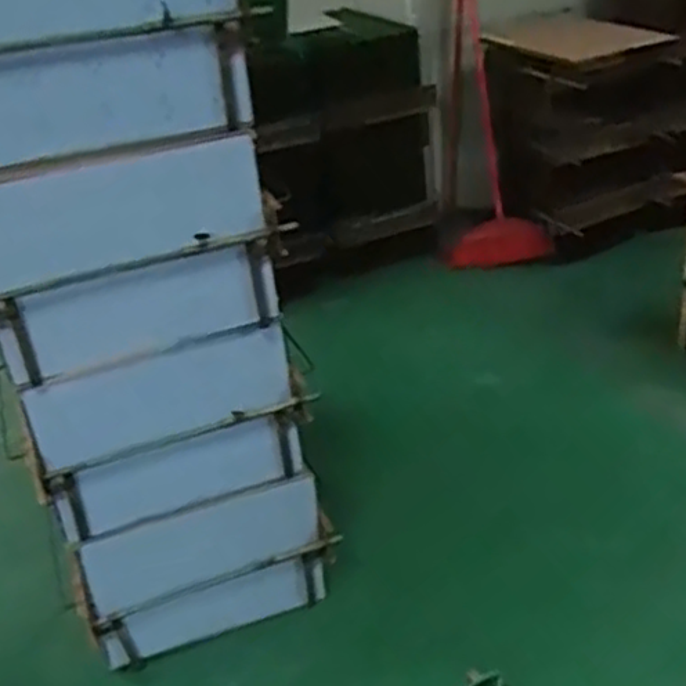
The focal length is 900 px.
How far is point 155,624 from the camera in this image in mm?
1781

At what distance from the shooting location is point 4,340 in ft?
4.738

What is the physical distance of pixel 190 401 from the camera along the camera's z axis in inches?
62.49

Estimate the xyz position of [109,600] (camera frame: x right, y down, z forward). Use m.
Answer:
(-0.442, 0.489, 1.722)

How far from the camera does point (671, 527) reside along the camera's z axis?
6.460 feet

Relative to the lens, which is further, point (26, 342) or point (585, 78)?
point (585, 78)

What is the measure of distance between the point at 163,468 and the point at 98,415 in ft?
0.524

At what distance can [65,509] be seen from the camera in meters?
1.611

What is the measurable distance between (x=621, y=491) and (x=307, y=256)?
1276 millimetres

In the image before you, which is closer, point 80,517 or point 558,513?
point 80,517

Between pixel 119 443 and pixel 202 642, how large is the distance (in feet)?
1.711

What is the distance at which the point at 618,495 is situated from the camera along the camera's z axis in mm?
2053

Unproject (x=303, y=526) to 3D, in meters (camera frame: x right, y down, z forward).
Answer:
(-0.078, 0.360, 1.782)

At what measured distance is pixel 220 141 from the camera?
142.2 cm

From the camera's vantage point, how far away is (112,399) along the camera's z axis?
5.075 feet

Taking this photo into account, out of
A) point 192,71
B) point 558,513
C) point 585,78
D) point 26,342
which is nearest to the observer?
point 192,71

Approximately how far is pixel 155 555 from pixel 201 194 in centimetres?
69.1

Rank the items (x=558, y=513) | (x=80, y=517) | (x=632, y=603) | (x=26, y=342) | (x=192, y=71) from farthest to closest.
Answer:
1. (x=558, y=513)
2. (x=632, y=603)
3. (x=80, y=517)
4. (x=26, y=342)
5. (x=192, y=71)

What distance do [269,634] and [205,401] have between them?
1.839 ft

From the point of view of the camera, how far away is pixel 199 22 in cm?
129.0

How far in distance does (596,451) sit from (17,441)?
1320 mm

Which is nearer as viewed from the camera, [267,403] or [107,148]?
[107,148]

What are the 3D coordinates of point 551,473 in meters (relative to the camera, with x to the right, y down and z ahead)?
(0.481, 0.302, 2.090)
